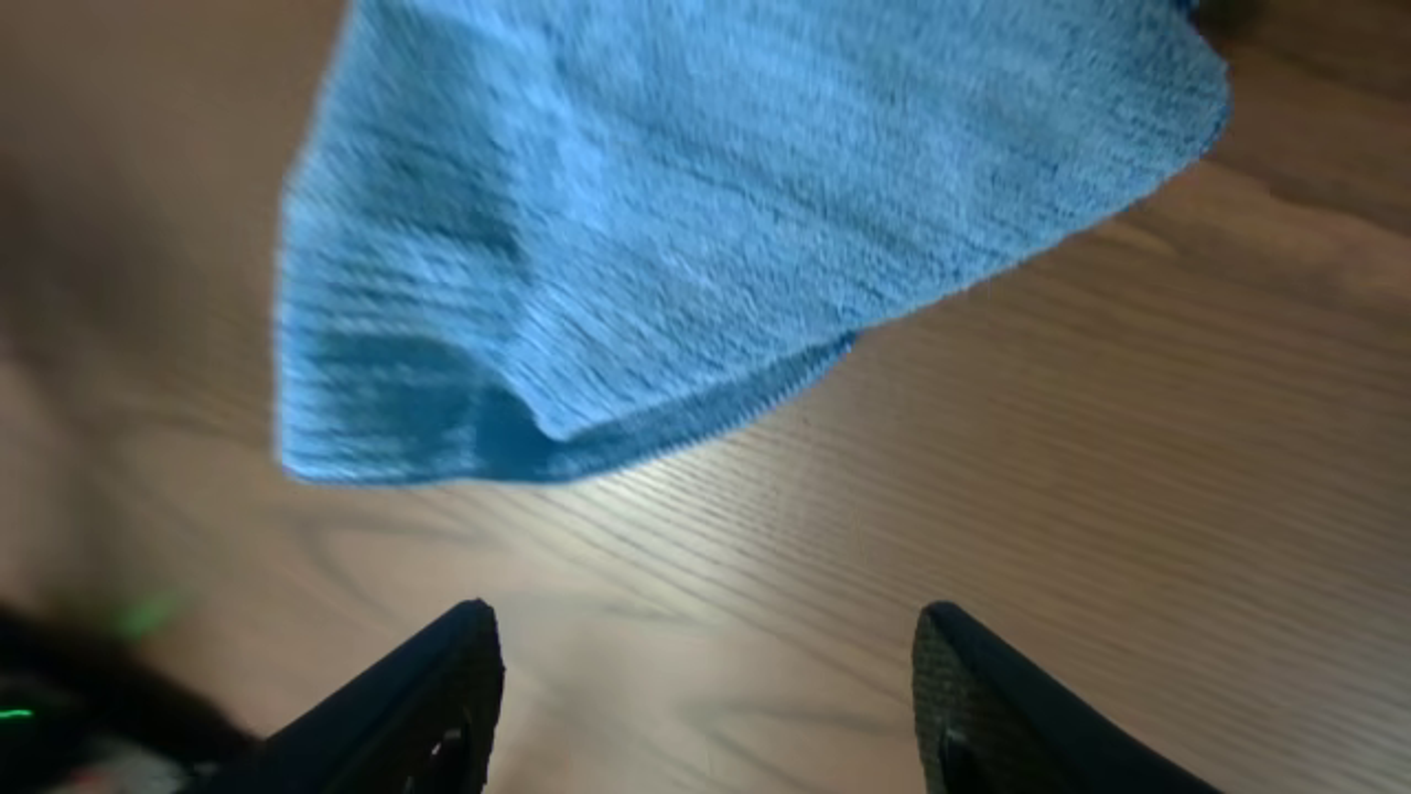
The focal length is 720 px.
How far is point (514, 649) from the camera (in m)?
0.309
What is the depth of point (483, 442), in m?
0.235
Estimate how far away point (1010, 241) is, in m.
0.169
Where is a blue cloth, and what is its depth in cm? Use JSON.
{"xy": [629, 190], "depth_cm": 20.2}
